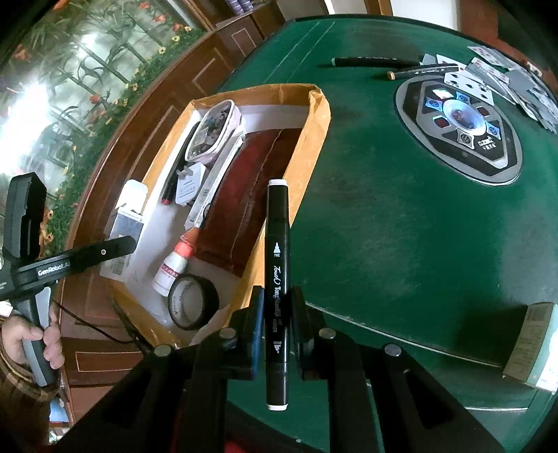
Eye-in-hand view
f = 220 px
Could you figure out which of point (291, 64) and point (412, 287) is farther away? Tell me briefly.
Comparing point (412, 287) and point (291, 64), the more distant object is point (291, 64).
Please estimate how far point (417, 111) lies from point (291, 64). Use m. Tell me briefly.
Measured in 3D, the distance from point (417, 111) to point (291, 64) is 0.238 meters.
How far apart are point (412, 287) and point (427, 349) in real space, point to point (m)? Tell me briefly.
From point (412, 287) to point (427, 349) it is 0.056 meters.
